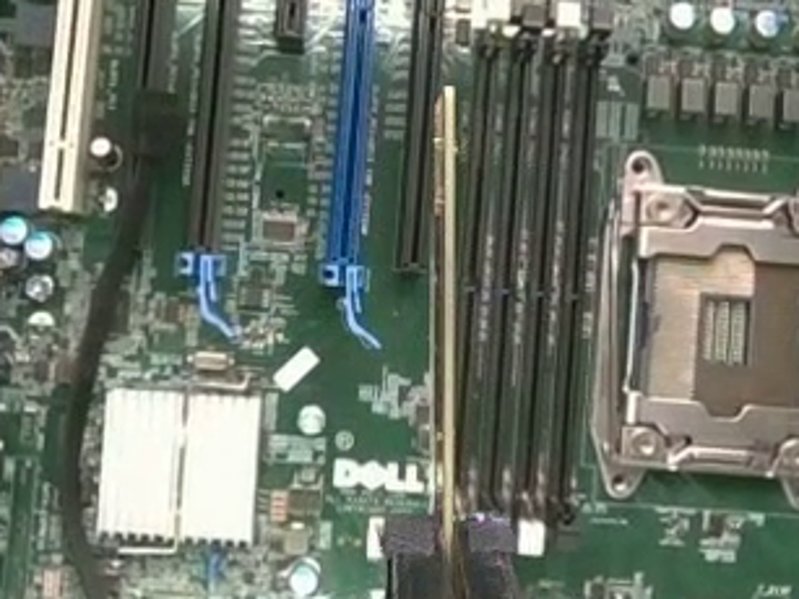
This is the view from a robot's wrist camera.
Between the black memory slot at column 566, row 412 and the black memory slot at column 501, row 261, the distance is 4.8 cm.
